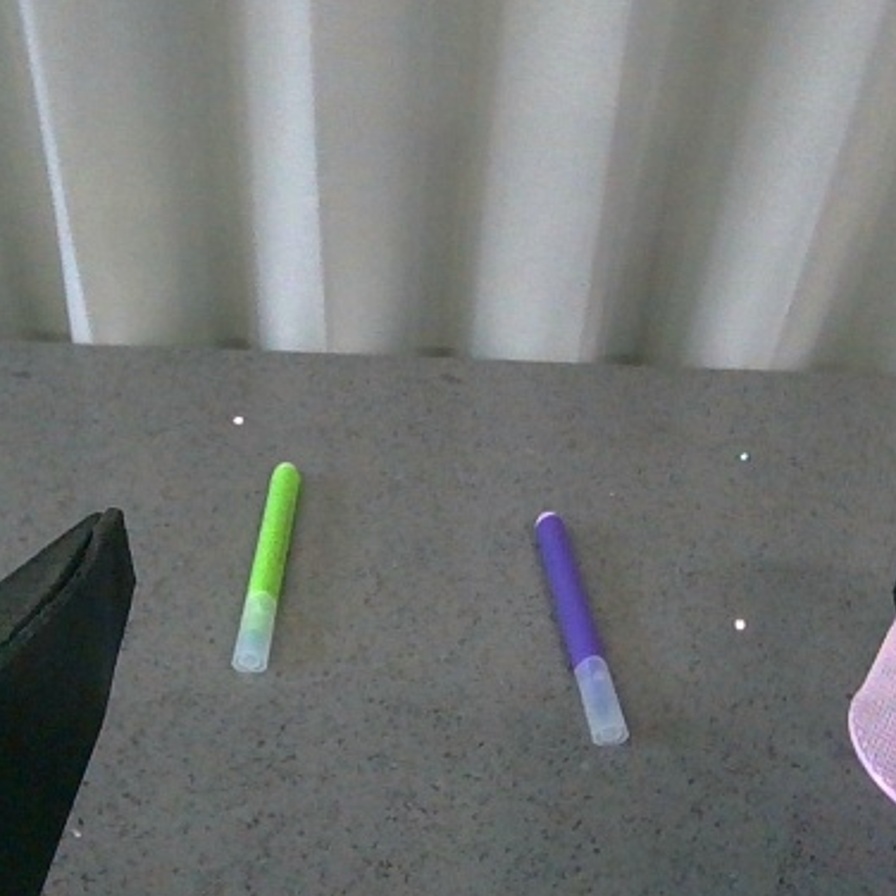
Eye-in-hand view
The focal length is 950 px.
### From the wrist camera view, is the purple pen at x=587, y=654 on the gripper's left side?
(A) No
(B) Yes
(A) No

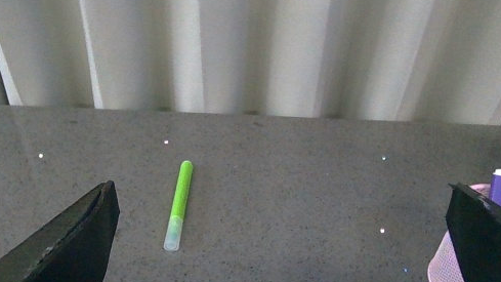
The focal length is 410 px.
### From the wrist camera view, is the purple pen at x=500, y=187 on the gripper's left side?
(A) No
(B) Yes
(A) No

